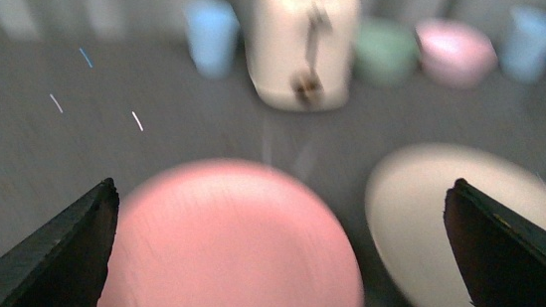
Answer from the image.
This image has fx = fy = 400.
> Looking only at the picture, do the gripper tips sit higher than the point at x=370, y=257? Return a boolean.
True.
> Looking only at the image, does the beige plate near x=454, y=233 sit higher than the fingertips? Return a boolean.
False.
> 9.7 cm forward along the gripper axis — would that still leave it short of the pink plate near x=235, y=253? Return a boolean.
true
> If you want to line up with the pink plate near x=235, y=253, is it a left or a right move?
Left!
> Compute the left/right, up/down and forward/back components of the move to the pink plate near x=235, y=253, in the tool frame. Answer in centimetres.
You'd move 1.7 cm left, 23.7 cm down and 18.0 cm forward.
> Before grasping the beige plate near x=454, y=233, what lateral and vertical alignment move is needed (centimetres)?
Go 4.2 cm right and 0.4 cm down.
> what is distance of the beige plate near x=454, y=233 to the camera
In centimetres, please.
Roughly 9.5 cm from the viewpoint.
